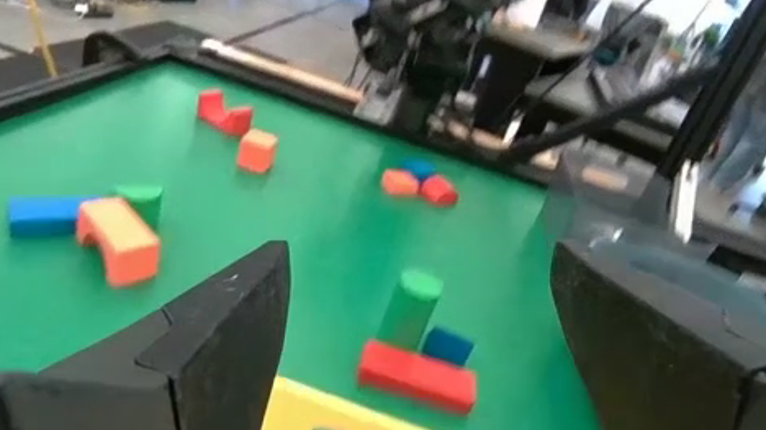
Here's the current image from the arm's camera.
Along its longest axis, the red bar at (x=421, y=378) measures 3.0 inches.
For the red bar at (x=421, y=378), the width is 1.1 inches.
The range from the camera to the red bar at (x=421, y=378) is 13.4 inches.
